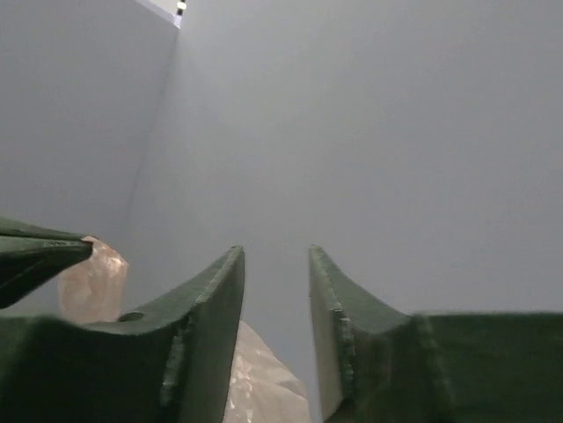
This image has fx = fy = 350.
the spot at pixel (449, 69) range from camera (meters) ... 0.417
closer one (the spot at pixel (376, 306), the spot at pixel (124, 208)) ... spot at pixel (376, 306)
camera-to-spot at pixel (534, 23) distance (meters) ... 0.362
estimated depth of the spot at pixel (63, 95) (meters) ... 0.650
further back: the spot at pixel (387, 185) or the spot at pixel (44, 135) ... spot at pixel (44, 135)
the spot at pixel (387, 185) distance from the spot at pixel (376, 306) (meters) ... 0.415
real distance the spot at pixel (63, 95) to the spot at pixel (124, 208) (meters) ... 0.306
